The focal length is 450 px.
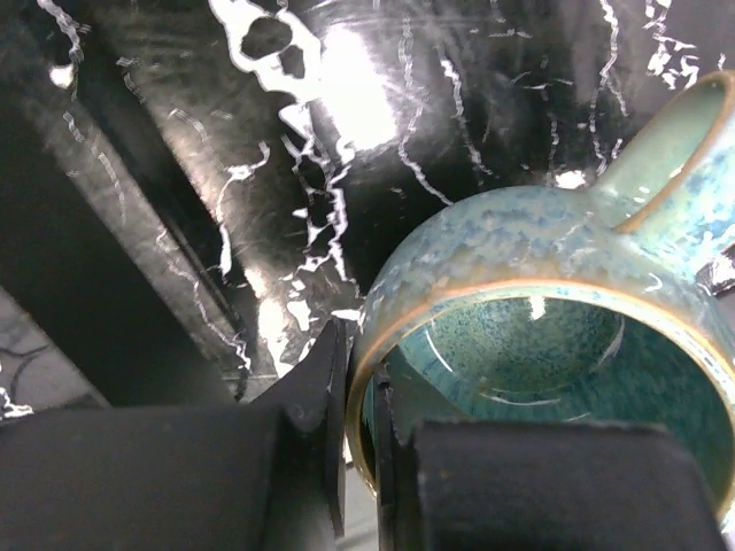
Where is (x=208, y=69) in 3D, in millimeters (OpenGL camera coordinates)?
(-51, 66, -140)

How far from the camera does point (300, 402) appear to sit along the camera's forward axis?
81mm

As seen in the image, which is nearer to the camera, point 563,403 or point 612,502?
point 612,502

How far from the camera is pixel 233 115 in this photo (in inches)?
5.79

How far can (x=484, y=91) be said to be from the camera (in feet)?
0.518

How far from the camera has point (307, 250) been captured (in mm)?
172

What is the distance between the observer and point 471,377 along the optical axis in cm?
15.9

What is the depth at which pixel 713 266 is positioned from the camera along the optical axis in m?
0.211

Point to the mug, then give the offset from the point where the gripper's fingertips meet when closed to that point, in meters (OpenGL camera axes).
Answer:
(540, 241), offset (0.039, 0.028, 0.052)

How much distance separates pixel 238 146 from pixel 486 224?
0.294ft

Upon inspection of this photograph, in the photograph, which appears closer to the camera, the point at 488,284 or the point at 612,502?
the point at 612,502

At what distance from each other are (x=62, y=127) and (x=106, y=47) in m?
0.029

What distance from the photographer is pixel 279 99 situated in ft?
0.484

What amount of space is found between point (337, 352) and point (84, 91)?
0.113 metres

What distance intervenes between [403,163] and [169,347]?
101 mm

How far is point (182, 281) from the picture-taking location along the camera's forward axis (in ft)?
0.552

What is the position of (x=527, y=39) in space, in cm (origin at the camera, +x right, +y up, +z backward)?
(5.5, 8.3, -15.3)

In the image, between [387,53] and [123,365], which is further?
[387,53]
